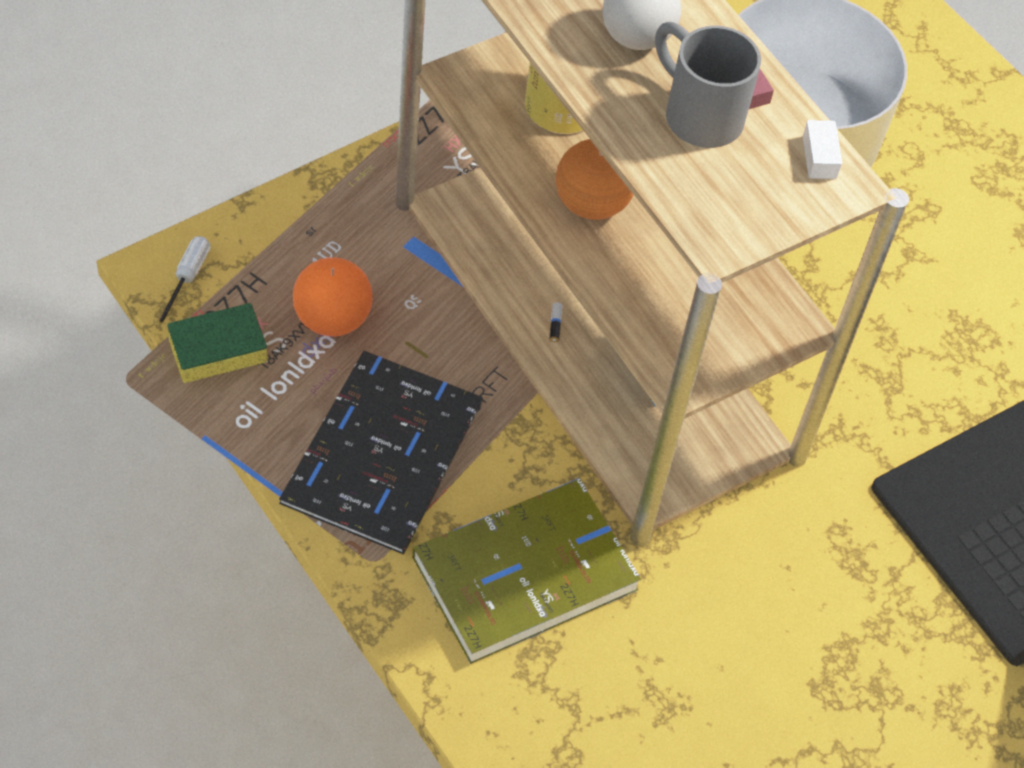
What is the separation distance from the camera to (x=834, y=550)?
1.878 meters

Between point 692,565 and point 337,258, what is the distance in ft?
1.542

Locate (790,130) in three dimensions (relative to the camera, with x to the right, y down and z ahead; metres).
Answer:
(0.234, -0.213, 1.623)

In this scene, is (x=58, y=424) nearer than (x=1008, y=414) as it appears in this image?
No

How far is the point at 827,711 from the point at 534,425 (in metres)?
0.403

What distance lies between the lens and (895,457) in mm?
1943

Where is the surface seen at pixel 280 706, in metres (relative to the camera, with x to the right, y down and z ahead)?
(-0.289, 0.402, 2.406)

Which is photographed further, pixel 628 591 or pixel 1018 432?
pixel 1018 432

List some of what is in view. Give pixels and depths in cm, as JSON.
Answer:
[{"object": "sponge", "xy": [217, 342], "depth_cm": 192.0}]

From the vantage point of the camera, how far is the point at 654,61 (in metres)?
1.654

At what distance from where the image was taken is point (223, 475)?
258.3cm

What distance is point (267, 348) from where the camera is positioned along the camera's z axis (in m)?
1.956

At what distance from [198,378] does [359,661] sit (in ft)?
2.115

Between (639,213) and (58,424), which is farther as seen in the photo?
(58,424)

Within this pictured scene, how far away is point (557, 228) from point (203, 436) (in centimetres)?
40.7

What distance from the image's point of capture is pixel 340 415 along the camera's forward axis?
6.258 ft

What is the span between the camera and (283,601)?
2486 mm

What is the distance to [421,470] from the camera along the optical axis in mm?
1880
